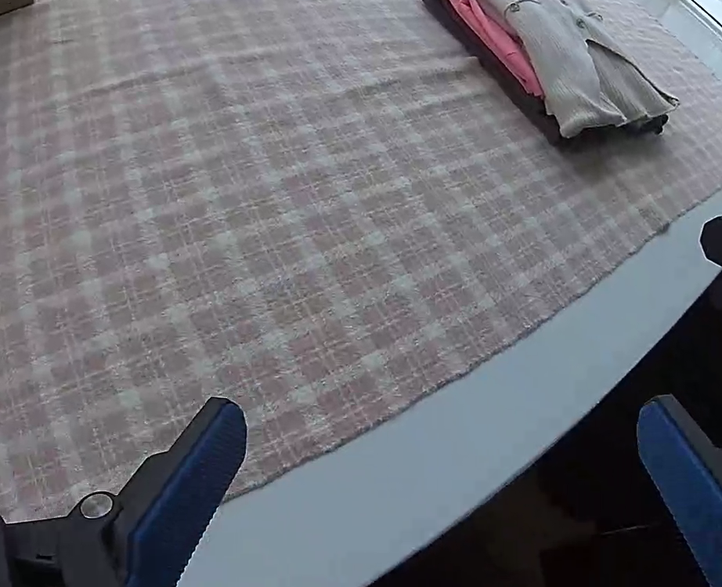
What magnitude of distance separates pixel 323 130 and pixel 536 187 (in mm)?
194

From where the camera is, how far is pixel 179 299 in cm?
28.2

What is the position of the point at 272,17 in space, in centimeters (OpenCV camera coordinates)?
(-10.1, -27.7, 43.3)

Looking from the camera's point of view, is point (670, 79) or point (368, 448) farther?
point (670, 79)

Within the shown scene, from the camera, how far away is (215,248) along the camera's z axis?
0.301 m

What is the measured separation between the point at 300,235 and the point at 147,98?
0.181 m

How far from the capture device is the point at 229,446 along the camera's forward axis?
0.362 feet

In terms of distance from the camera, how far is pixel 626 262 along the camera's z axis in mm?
388

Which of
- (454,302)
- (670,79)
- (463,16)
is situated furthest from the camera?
(670,79)

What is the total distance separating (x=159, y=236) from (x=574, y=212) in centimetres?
34.4

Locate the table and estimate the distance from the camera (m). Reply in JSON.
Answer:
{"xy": [450, 458], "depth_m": 0.273}

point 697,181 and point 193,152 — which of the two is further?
point 697,181

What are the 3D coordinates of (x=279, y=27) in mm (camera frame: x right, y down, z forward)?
(-91, -261, 428)

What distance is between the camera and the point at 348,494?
0.251m

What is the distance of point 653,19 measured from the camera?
807 mm

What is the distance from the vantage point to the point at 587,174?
43.5 centimetres

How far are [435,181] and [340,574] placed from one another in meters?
0.292

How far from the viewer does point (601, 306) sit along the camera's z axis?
0.356 meters
